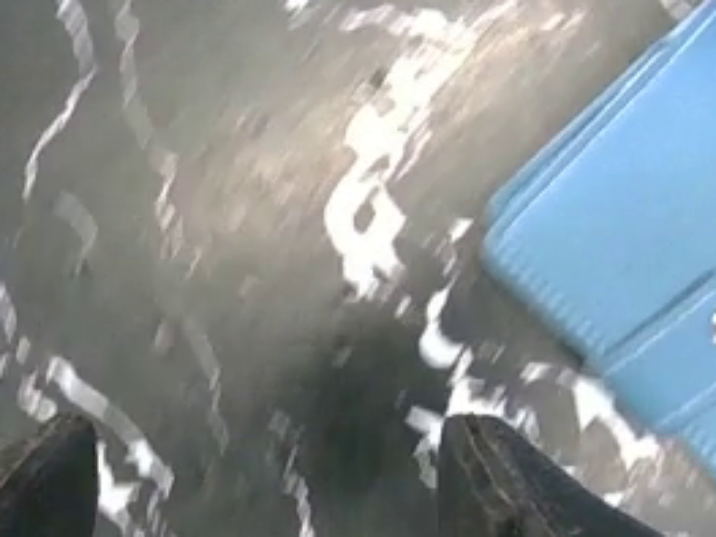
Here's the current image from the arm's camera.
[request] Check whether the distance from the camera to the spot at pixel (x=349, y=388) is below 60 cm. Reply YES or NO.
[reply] YES
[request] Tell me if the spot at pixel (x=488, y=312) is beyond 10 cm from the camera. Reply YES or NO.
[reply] YES
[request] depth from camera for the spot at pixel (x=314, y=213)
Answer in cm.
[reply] 26.0 cm
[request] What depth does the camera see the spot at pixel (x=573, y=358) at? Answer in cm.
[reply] 25.7 cm
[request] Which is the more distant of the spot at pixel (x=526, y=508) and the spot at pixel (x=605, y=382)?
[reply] the spot at pixel (x=605, y=382)
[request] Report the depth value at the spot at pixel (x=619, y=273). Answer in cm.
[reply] 23.4 cm
